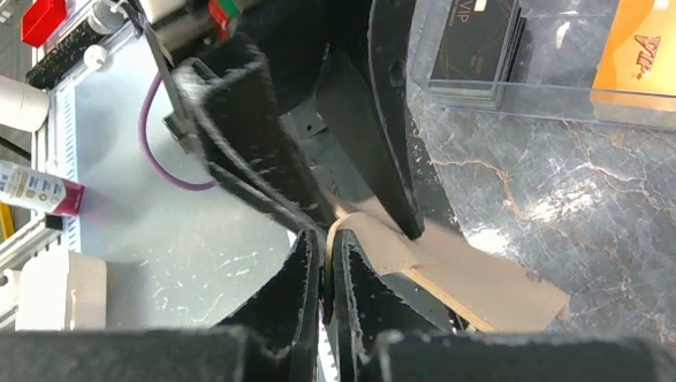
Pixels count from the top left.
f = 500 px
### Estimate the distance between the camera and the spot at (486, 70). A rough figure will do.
39 centimetres.

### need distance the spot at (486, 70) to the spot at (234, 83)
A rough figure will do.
31 centimetres.

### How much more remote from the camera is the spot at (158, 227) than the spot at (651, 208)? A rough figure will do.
27 centimetres.

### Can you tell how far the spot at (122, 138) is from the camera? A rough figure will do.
71 centimetres.

